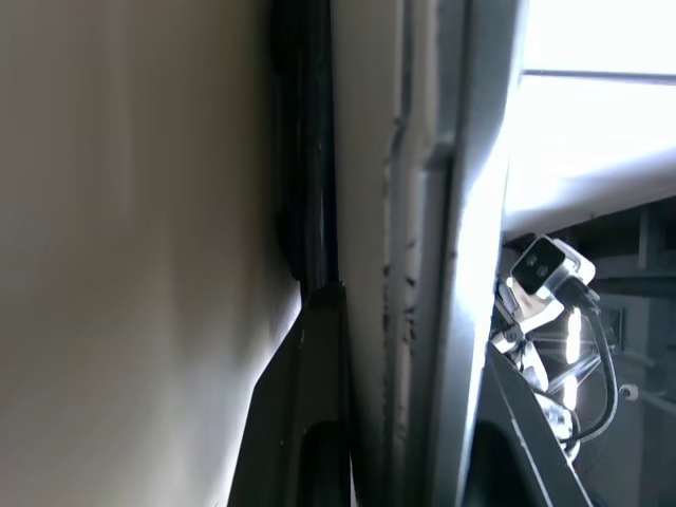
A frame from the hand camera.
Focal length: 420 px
- For the log: distance between the spot at pixel (360, 451) and the spot at pixel (339, 434)? Report lengths in millimetres.
- 6 mm
- Give me the depth of the spot at pixel (339, 434). Report lengths in millimetres.
- 60 mm
- I need the actual distance from the spot at pixel (344, 459) to the spot at pixel (268, 421), not the on-screen one. Report lengths in millimetres.
- 12 mm
- please estimate depth for the spot at pixel (344, 459)
Report lengths in millimetres.
- 60 mm
- How far is the spot at pixel (288, 375) located from the spot at pixel (330, 382)? Report lengths in millimetres.
- 7 mm
